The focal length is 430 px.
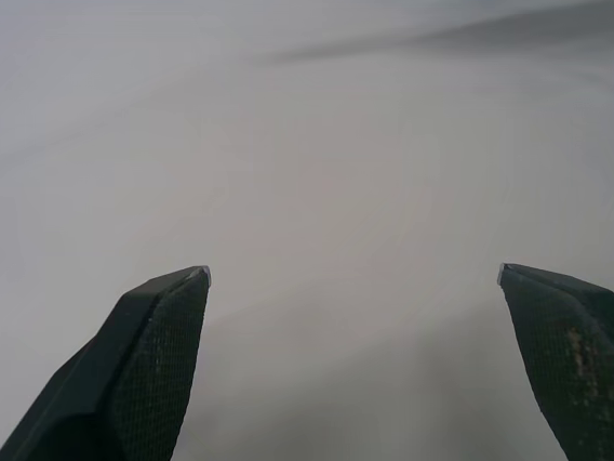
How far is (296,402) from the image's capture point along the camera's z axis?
10.5 cm

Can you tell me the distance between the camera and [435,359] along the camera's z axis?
12.2 centimetres

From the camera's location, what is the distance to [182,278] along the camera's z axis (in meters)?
0.09

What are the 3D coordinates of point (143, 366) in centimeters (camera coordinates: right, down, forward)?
(-2.5, 2.1, 6.6)

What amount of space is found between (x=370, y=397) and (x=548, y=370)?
5.0 cm

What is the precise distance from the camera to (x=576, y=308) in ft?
0.23

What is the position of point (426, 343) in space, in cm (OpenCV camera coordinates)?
(3.6, 3.4, 12.6)

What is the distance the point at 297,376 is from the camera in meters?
0.11

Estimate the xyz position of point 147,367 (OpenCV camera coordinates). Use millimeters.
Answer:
(-25, 21, 67)

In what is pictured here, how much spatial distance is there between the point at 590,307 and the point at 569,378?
0.01 m

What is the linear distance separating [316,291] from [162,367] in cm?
6.7

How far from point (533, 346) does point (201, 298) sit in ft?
0.23

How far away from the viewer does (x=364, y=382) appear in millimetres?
117

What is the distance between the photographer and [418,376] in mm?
119

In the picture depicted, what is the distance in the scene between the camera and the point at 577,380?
68mm

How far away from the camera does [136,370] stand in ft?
0.21
